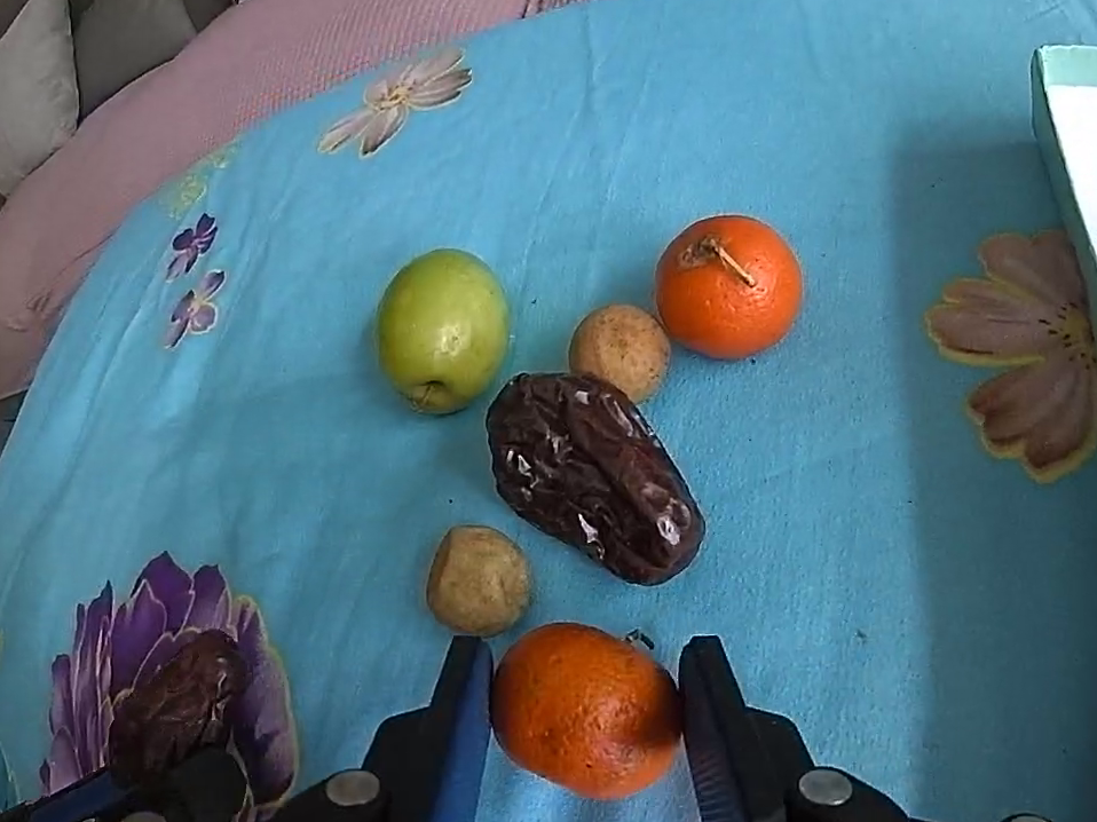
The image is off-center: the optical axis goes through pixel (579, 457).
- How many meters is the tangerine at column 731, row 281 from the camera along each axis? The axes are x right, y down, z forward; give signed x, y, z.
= (0.034, -0.044, 0.150)
